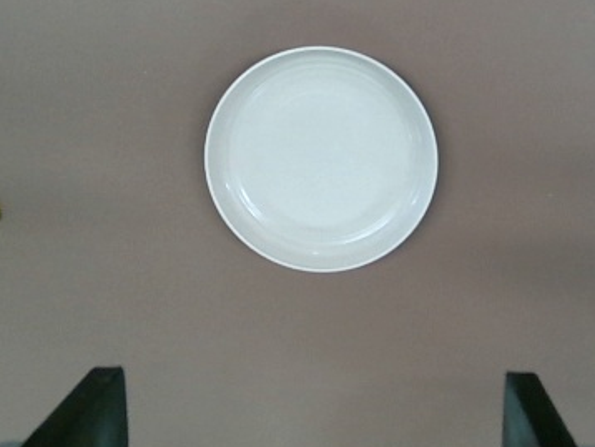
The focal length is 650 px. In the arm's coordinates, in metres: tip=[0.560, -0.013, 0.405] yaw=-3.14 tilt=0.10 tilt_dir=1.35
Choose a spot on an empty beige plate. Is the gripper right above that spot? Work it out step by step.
Empty beige plate: at (321, 158)
Going straight down, the gripper lands at: (356, 121)
Error right in the picture: about -0.031 m
Error up in the picture: about -0.033 m
Picture right, in the arm's axes = (cos(yaw), sin(yaw)) = (cos(-3.14), sin(-3.14)) = (-1.000, -0.002)
Picture up, in the arm's axes = (-sin(yaw), cos(yaw)) = (0.002, -1.000)
Move = error right * picture right + error up * picture up = -0.031 * (-1.000, -0.002) + (-0.033) * (0.002, -1.000) = (0.031, 0.033) m
Target = tip + move = (0.560, -0.013) + (0.031, 0.033) = (0.591, 0.020) m
Length of the move = sqrt(0.031^2 + 0.033^2) = 0.045 m
Lined up (within 0.02 m)? 0.045 >= 0.02, so no
